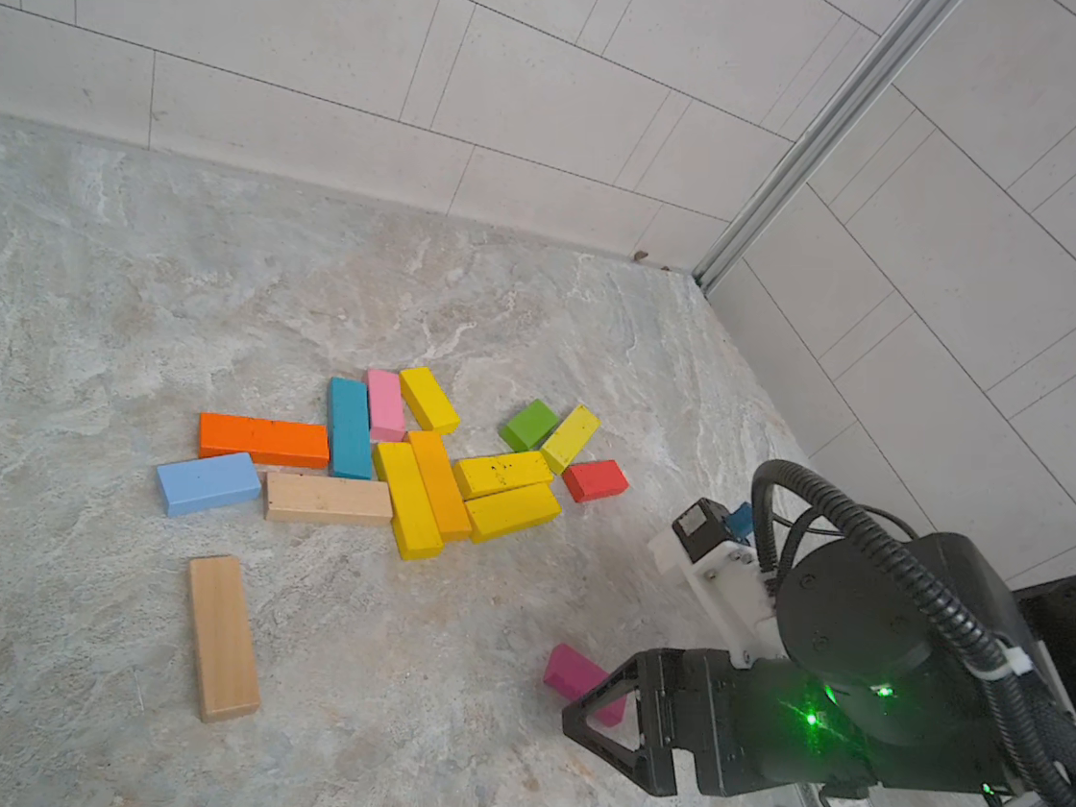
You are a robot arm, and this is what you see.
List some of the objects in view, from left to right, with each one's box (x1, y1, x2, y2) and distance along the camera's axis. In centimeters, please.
- light blue block: [157, 453, 260, 517]; 40.7 cm
- wooden block: [189, 556, 260, 722]; 35.7 cm
- wooden block: [199, 412, 257, 458]; 43.0 cm
- orange block: [200, 413, 330, 469]; 45.2 cm
- wooden block: [265, 472, 393, 526]; 42.9 cm
- wooden block: [330, 378, 373, 480]; 50.1 cm
- pink block: [366, 370, 406, 443]; 51.5 cm
- yellow block: [374, 442, 444, 560]; 46.1 cm
- yellow block: [400, 367, 460, 434]; 53.1 cm
- wooden block: [406, 430, 470, 542]; 48.1 cm
- yellow block: [453, 452, 553, 499]; 51.1 cm
- yellow block: [465, 485, 561, 544]; 50.9 cm
- green block: [500, 400, 559, 452]; 58.1 cm
- yellow block: [540, 404, 600, 475]; 59.2 cm
- red block: [563, 460, 629, 503]; 56.4 cm

